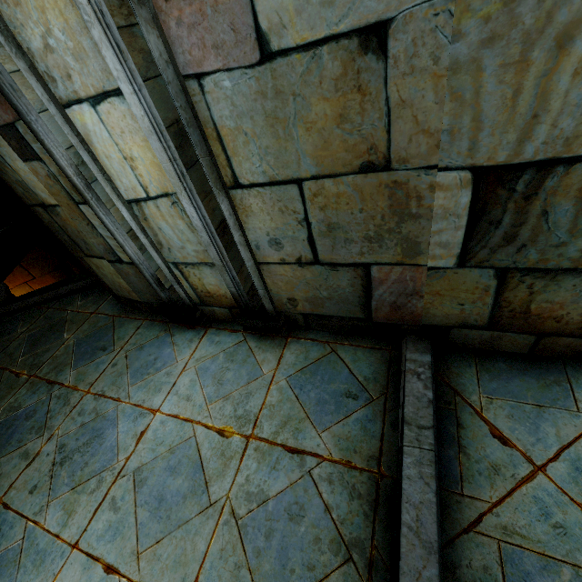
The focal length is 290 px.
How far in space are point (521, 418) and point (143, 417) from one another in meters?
2.88

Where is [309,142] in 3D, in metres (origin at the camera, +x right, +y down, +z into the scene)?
(0.10, -0.79, 1.55)

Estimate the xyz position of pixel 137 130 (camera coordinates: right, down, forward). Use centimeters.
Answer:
(-95, -100, 181)

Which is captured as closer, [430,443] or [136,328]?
[430,443]

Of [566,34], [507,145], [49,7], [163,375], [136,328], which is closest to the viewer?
[566,34]

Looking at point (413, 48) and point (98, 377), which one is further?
point (98, 377)

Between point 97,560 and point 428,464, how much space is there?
7.17ft

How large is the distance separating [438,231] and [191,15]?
163 cm

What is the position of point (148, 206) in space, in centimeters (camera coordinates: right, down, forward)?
(-111, -65, 226)

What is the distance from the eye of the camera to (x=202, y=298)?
2.98 metres

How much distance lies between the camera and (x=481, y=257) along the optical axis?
5.66 ft

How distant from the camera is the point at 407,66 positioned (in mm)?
1213

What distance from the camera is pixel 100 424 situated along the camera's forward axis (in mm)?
2611

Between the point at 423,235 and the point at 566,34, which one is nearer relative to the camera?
the point at 566,34

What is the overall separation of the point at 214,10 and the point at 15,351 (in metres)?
4.44

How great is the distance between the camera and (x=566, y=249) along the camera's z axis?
1.54 meters

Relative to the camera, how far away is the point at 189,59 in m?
1.44

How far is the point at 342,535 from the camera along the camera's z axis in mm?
1683

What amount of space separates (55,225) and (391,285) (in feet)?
10.9

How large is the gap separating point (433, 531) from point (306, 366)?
1.34 m

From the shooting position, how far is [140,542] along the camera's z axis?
74.6 inches

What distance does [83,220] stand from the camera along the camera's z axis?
2.64 meters

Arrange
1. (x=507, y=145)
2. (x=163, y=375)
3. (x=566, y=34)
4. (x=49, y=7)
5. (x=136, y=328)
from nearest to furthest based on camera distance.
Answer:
(x=566, y=34)
(x=507, y=145)
(x=49, y=7)
(x=163, y=375)
(x=136, y=328)
